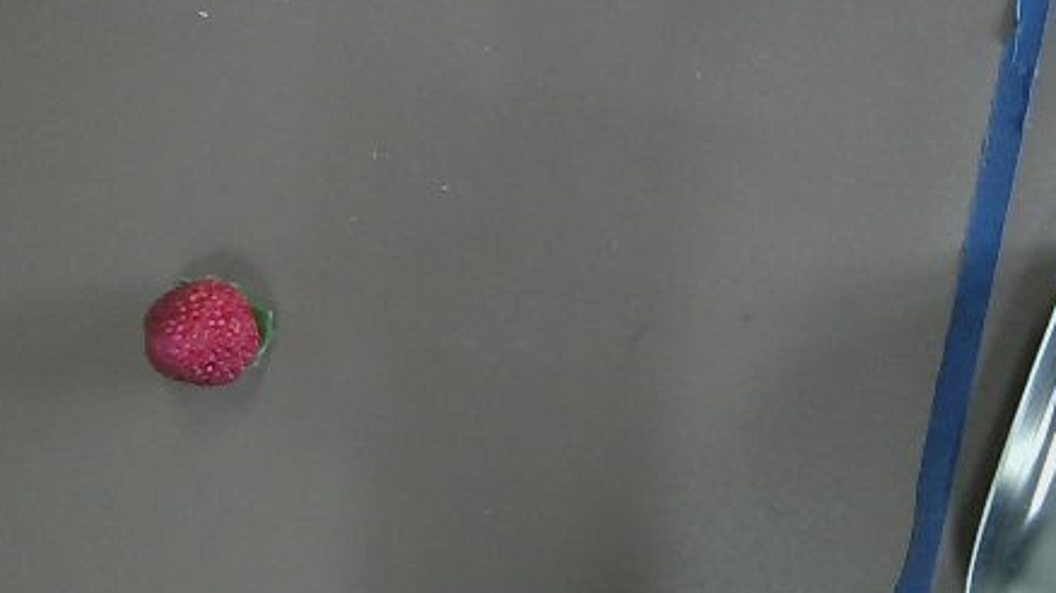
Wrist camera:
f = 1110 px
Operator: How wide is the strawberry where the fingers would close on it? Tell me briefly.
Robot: About 1.4 inches, judging by the image.
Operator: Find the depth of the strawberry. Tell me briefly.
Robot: It's about 12.4 inches away.
